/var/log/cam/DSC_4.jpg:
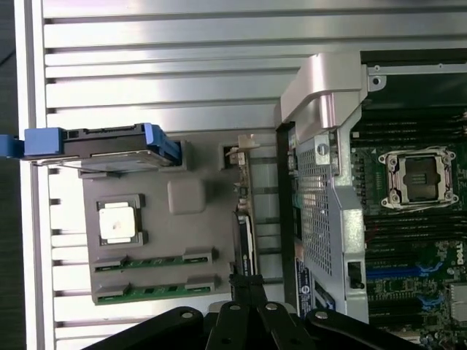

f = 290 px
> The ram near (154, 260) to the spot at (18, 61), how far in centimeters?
31.9 cm
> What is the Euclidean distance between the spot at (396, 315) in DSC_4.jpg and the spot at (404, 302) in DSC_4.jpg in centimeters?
About 2.0 cm.
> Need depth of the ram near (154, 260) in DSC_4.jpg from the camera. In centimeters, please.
35.9 cm, roughly.
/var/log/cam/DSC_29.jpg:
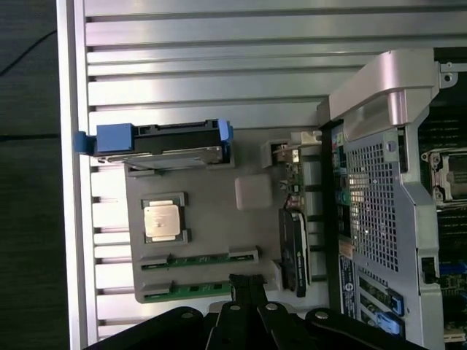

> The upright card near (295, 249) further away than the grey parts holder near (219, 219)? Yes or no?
no
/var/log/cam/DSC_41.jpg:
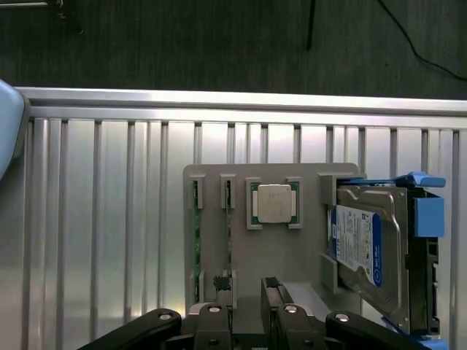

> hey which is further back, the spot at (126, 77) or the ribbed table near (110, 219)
The spot at (126, 77) sits farther back.
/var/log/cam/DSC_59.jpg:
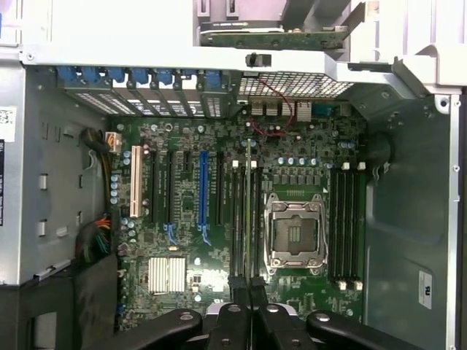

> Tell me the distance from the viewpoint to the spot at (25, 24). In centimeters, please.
It's roughly 37.1 cm from the lens.
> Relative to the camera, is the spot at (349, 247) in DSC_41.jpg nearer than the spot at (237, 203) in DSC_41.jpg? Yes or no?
yes
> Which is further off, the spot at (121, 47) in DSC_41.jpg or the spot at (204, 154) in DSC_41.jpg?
I'd go with the spot at (121, 47) in DSC_41.jpg.
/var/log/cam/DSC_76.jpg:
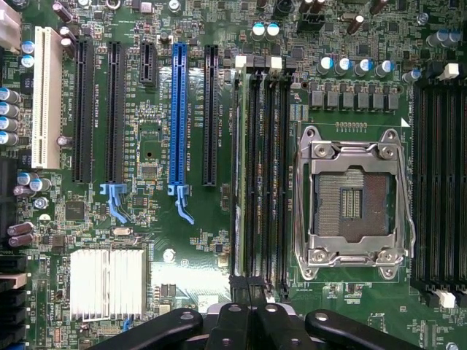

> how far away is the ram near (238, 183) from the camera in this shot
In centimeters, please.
The ram near (238, 183) sits about 18.9 cm away.
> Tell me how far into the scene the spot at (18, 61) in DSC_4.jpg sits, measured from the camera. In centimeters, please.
The camera is 37.6 cm from the spot at (18, 61) in DSC_4.jpg.
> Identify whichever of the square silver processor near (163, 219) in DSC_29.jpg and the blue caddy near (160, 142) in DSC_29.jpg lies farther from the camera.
The square silver processor, I'd say.
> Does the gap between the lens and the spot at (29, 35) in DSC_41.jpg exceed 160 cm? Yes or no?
no
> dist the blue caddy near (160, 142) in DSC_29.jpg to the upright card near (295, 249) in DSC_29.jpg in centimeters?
Roughly 17.4 cm.
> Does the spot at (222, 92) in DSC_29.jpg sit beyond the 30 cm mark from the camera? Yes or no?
yes
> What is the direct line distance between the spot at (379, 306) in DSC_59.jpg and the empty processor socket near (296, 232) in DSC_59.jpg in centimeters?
12.4 cm or so.
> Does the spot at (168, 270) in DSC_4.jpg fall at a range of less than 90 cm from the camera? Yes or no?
yes
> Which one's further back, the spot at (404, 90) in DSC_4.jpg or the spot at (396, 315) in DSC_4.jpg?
The spot at (396, 315) in DSC_4.jpg is the more distant one.
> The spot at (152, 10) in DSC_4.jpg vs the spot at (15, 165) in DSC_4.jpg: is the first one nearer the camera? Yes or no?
yes
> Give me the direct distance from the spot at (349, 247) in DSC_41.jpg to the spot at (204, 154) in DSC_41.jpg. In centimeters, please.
It comes to 18.7 cm.
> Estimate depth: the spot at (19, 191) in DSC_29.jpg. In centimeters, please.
Maybe 121.4 cm.
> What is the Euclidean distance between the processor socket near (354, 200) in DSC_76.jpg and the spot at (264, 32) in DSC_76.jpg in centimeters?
Roughly 12.7 cm.
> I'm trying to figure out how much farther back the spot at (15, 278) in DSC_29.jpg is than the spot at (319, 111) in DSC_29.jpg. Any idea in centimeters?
Approximately 83.5 cm.
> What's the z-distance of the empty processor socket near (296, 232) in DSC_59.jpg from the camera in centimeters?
It's 36.0 cm away.
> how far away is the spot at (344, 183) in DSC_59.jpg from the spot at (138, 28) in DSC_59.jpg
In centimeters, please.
The distance is about 33.6 cm.
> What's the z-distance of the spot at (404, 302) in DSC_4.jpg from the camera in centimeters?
That's 36.3 cm.
